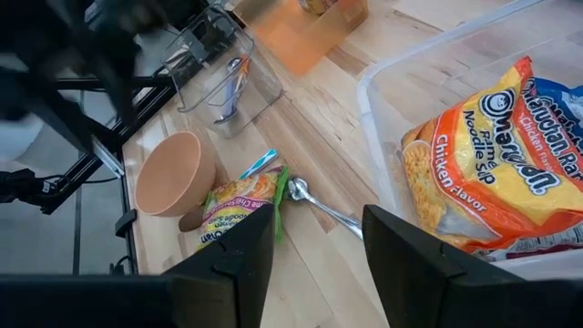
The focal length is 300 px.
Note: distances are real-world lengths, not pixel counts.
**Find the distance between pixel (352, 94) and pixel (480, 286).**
Approx. 430 mm.

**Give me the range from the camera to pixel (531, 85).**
Approx. 210 mm.

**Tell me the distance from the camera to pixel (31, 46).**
Approx. 230 mm.

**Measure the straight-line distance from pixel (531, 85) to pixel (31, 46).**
Approx. 379 mm.

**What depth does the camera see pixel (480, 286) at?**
Approx. 49 mm.

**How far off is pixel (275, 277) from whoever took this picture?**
Approx. 382 mm.

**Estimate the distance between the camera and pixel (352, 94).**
Approx. 454 mm.

